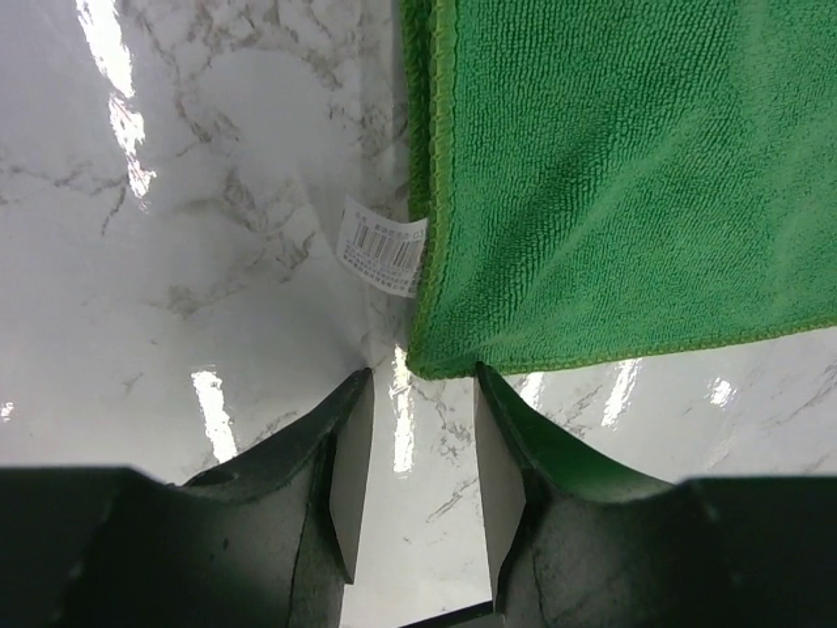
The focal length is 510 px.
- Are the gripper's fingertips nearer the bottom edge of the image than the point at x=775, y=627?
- No
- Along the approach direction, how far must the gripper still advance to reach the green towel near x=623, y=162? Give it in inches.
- 0.8 in
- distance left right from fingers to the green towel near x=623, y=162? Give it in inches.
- Right: 1.8 in
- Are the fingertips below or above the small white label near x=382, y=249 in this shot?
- Below
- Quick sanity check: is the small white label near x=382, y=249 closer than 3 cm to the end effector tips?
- No
